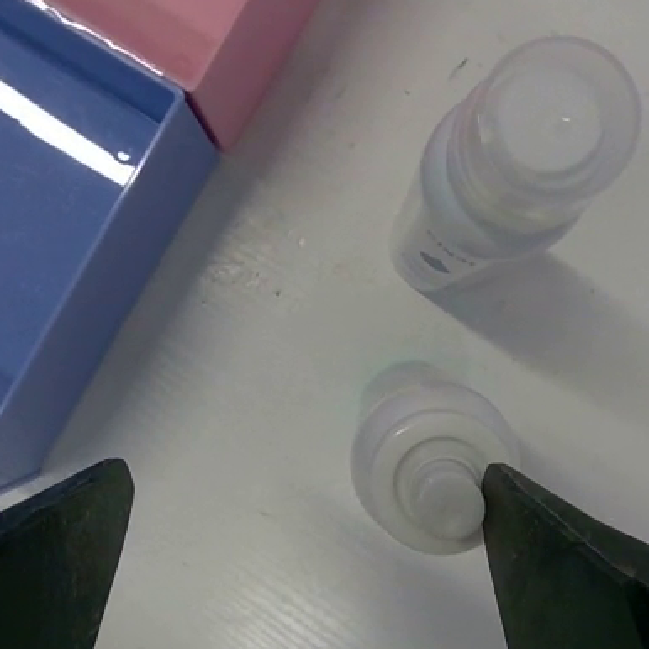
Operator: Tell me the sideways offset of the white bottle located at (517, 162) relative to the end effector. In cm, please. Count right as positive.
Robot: 4.3
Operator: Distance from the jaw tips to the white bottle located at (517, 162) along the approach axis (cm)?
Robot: 3.7
